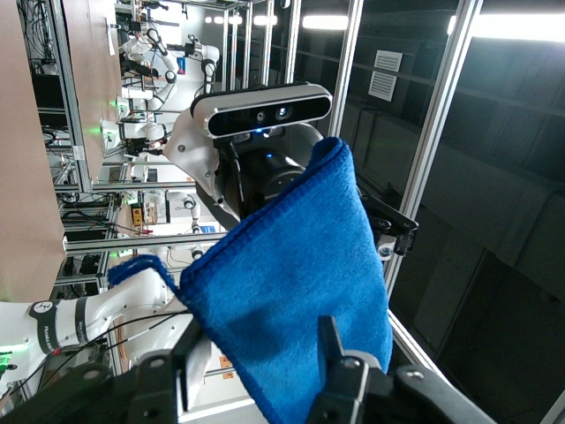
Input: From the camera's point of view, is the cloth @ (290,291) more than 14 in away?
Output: Nope.
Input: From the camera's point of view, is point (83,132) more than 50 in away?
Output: Yep.
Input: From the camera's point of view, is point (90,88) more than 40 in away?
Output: Yep.
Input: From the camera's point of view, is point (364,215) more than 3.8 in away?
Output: Yep.
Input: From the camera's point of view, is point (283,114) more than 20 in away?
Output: Nope.
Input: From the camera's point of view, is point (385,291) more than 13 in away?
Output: Nope.
